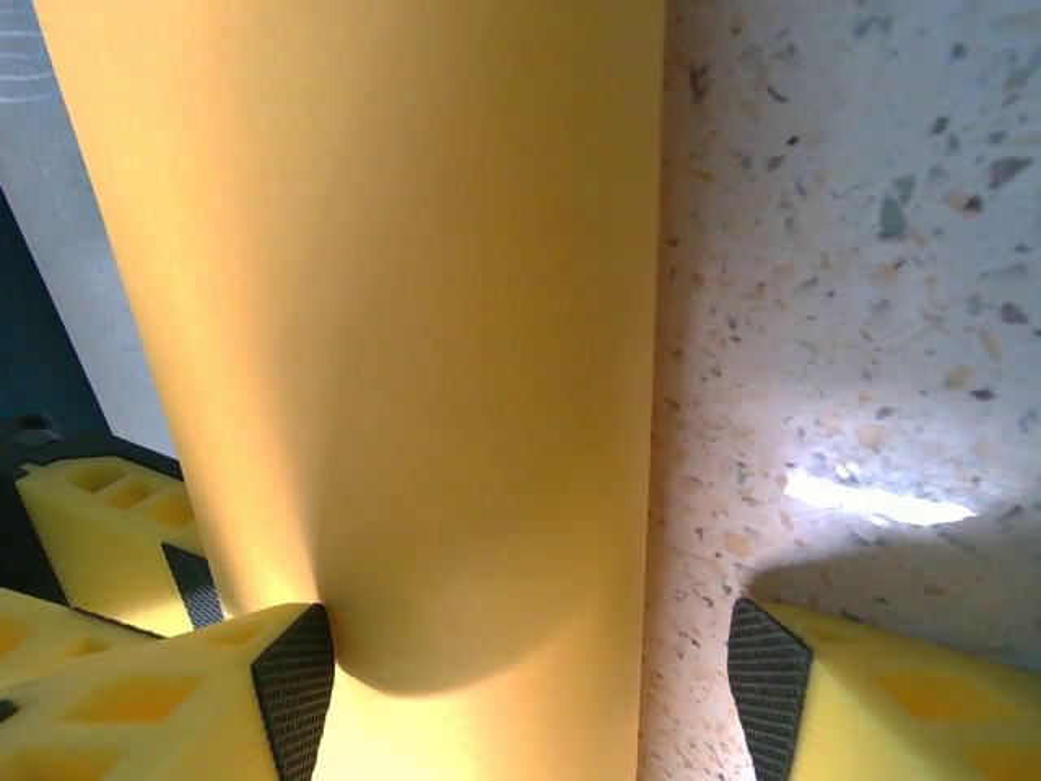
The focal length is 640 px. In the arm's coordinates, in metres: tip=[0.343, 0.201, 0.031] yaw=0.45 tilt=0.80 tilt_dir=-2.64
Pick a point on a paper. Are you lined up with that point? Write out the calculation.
Paper: pixel (391, 326)
Where the gripper would land if lowered straight down: (532, 633)
Offset right in the image ≈ -0.008 m
Offset up in the image ≈ 0.050 m
Image right, in the arm's axes = (cos(yaw), sin(yaw)) = (cos(0.45), sin(0.45)) = (0.900, 0.435)
Image up, in the arm's axes = (-sin(yaw), cos(yaw)) = (-0.435, 0.900)
Move = offset right * image right + offset up * image up = -0.008 * (0.900, 0.435) + 0.050 * (-0.435, 0.900) = (-0.029, 0.042) m
New position = tip + move = (0.343, 0.201) + (-0.029, 0.042) = (0.314, 0.243) m
Distance to move = sqrt((-0.029)^2 + 0.042^2) = 0.051 m
Lined up (within 0.02 m)? 0.051 >= 0.02, so no
